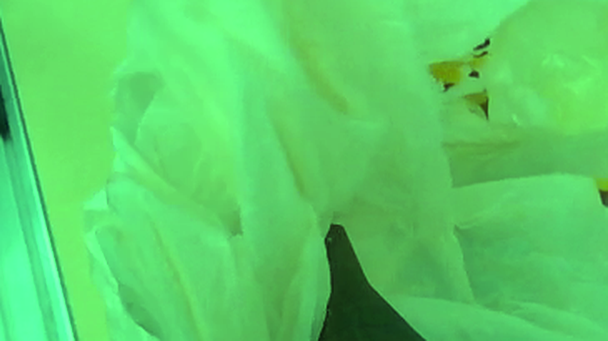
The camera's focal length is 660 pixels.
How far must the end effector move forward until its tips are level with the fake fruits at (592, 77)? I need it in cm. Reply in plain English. 9.2 cm forward.
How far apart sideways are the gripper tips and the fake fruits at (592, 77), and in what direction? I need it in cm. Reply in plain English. 9.5 cm right to line up with the fake fruits at (592, 77).
